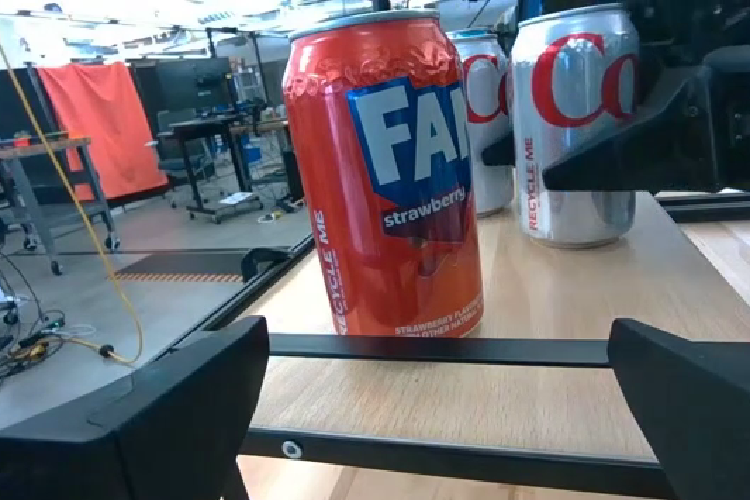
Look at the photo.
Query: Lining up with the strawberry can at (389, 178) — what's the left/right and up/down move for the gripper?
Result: Approximately 14 mm left and 24 mm up.
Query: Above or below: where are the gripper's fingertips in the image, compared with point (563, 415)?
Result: In the image, the gripper's fingertips are above point (563, 415).
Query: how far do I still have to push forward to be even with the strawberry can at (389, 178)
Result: 79 mm more.
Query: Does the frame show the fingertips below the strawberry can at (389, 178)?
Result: Yes.
